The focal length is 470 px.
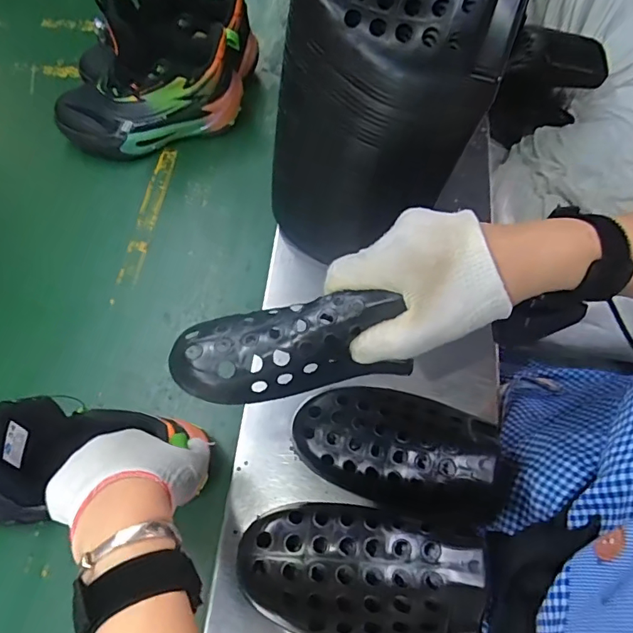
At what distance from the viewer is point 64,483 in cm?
29.6

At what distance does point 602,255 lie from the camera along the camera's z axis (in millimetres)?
289

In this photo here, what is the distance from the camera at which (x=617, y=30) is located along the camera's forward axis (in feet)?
2.17

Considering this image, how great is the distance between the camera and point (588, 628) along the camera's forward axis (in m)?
0.20

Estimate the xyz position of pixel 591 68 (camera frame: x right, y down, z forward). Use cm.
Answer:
(33.6, -30.1, 60.9)

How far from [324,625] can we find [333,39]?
1.224 feet

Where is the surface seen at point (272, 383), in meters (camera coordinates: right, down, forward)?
(-0.026, 0.041, 0.281)

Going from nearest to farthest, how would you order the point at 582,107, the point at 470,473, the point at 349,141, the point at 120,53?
the point at 470,473, the point at 349,141, the point at 120,53, the point at 582,107

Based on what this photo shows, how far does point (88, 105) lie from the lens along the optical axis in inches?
23.06

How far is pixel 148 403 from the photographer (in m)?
0.47

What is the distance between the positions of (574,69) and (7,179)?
28.68 inches

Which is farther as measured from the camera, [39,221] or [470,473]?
[39,221]

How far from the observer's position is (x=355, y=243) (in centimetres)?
46.5

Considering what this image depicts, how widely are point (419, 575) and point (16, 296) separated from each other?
19.96 inches

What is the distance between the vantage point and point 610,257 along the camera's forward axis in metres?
0.29

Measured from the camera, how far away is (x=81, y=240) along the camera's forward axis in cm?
56.6

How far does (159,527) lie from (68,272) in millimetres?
393

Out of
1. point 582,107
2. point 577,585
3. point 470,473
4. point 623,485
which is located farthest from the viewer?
point 582,107

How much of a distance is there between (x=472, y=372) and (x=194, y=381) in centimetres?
28.4

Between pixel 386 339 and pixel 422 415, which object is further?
pixel 422 415

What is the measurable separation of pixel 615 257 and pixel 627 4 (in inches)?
23.37

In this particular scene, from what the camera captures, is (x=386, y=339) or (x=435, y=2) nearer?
(x=386, y=339)

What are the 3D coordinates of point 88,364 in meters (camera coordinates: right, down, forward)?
(-0.241, 0.051, 0.492)
